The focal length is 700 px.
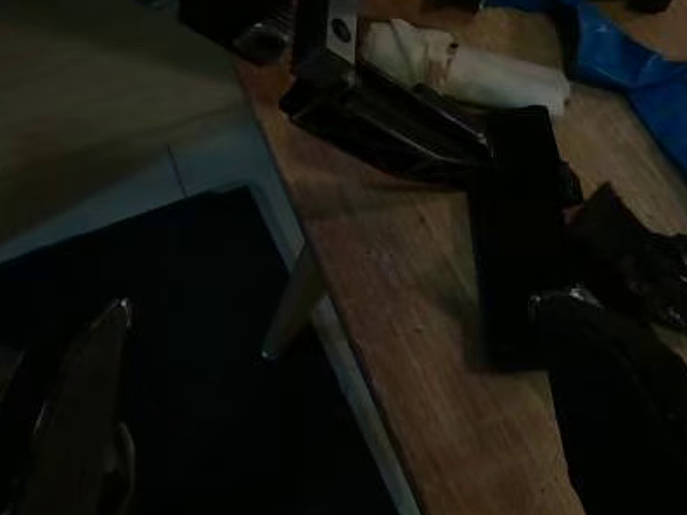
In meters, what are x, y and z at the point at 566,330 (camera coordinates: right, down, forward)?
(0.031, 0.010, 0.100)

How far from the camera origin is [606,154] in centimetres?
25.1

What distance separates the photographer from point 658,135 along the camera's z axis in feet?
0.832

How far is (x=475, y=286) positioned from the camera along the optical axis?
22.3 centimetres

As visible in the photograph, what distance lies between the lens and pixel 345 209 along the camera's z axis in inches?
9.22

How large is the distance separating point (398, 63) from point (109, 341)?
0.520ft

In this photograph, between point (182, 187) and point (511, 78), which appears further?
point (182, 187)

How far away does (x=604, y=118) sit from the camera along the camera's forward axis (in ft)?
0.850

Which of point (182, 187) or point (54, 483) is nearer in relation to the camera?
point (54, 483)

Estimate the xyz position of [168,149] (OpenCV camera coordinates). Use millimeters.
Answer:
(-288, -180, 1103)

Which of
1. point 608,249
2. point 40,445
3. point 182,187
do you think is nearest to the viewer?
point 40,445

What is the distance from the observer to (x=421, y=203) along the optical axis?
23.6cm

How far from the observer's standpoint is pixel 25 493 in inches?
2.61

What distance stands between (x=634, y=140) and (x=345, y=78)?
0.139 metres

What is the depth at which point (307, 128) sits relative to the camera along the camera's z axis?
0.190 meters

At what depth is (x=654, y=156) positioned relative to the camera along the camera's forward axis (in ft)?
0.825

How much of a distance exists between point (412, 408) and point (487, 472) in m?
0.026

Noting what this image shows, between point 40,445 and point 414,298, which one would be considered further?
point 414,298

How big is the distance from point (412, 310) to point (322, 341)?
28.32 inches

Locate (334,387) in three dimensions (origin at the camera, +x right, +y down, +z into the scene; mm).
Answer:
(-12, 167, 901)

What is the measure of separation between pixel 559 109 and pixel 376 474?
0.680m

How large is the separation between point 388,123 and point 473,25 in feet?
0.378

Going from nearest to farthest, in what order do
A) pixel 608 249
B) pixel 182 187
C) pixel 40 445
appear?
pixel 40 445, pixel 608 249, pixel 182 187
